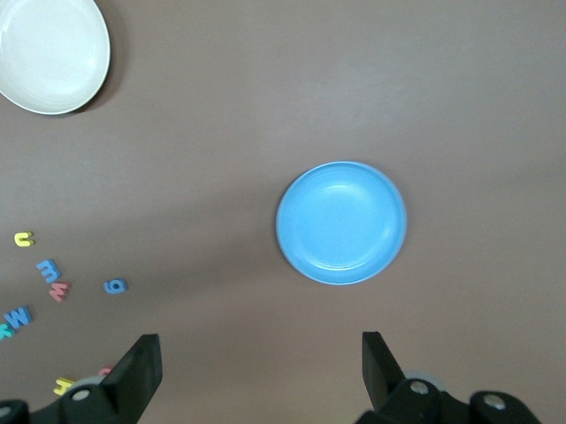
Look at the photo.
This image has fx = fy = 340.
How far laterally do the gripper fingers have to travel to be aligned with the sky blue plate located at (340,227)?
Answer:
My estimate is 4.1 in right.
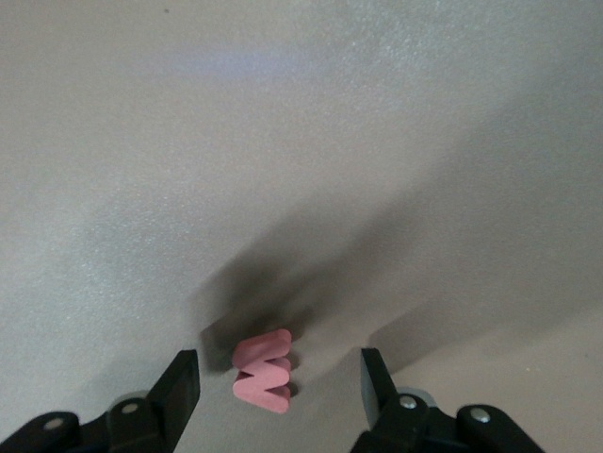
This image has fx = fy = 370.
How far laterally do the gripper fingers have to travel to be aligned with the small red toy letter?
Answer:
My estimate is 0.3 in left.
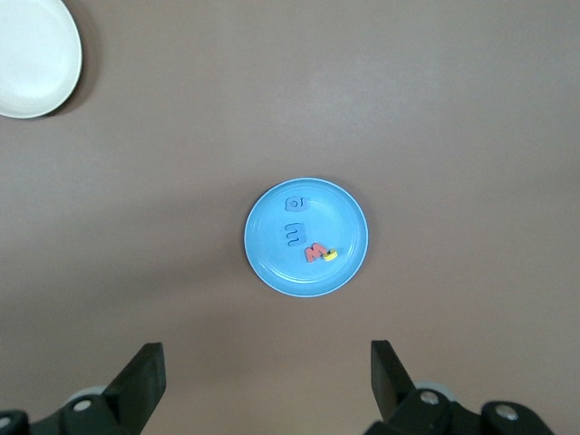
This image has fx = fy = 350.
How far laterally do the gripper fingers have to travel to be aligned with the blue plate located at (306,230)?
Answer:
My estimate is 1.5 in right.
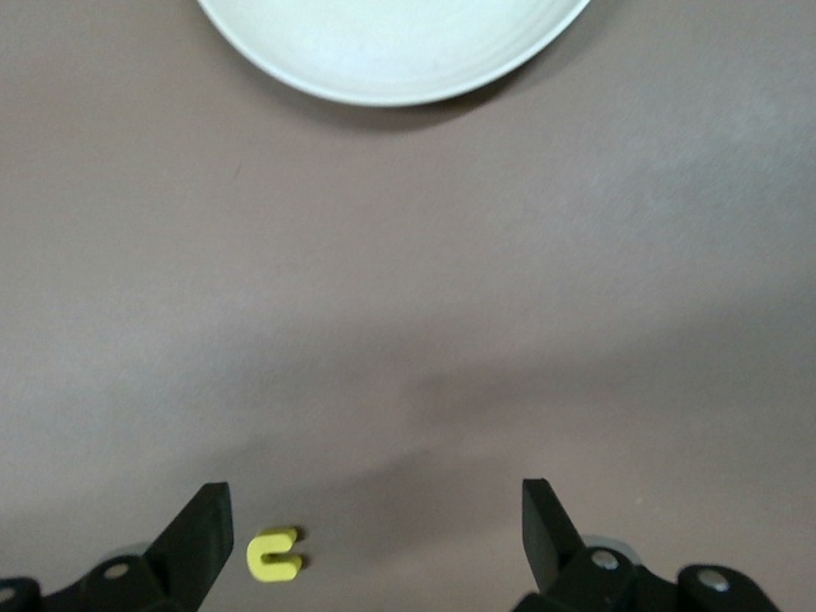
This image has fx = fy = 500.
How far laterally do the gripper fingers have to travel to be aligned with the cream plate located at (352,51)?
Answer:
My estimate is 0.6 in left.
